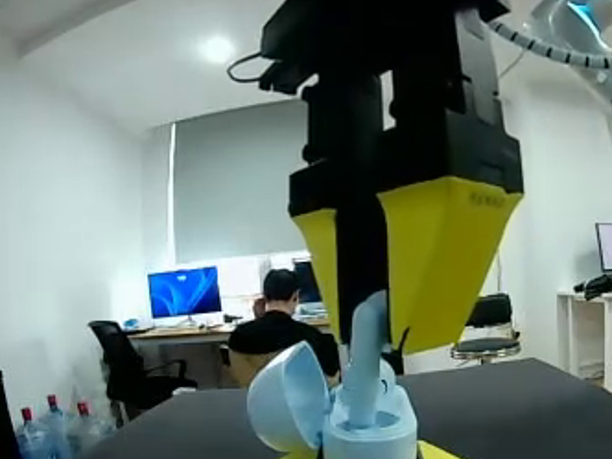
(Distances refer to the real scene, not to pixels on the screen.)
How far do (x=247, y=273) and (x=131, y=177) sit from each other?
1322 mm

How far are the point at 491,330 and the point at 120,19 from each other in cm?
273.7

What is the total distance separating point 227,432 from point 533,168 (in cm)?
282.5

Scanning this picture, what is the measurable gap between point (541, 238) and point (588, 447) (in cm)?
260.5

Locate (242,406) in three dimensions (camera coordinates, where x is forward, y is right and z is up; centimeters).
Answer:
(54.1, -10.4, -26.2)

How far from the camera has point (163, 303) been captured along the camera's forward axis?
2.83 m

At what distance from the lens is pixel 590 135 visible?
2411 millimetres

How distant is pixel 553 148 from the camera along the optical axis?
8.041ft

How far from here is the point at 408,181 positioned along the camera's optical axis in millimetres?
71

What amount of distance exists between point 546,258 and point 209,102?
283.3 cm

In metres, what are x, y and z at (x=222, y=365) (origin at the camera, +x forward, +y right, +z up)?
(2.599, -0.619, -0.940)

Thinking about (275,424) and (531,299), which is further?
(531,299)

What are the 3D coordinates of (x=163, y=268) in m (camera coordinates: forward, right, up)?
(3.088, -1.199, -0.282)

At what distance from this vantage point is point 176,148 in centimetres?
326.8

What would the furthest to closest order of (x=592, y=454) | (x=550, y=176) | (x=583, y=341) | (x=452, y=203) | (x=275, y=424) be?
(x=550, y=176) → (x=583, y=341) → (x=592, y=454) → (x=275, y=424) → (x=452, y=203)

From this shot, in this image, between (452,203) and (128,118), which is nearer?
(452,203)

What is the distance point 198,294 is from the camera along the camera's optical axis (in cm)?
282.7

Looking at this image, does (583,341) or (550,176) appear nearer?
(583,341)

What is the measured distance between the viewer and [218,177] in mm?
3138

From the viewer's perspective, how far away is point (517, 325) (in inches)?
98.19

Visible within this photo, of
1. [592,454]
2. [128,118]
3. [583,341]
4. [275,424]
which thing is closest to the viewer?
[275,424]

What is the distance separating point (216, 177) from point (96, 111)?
1.17m

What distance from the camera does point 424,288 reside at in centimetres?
7.1
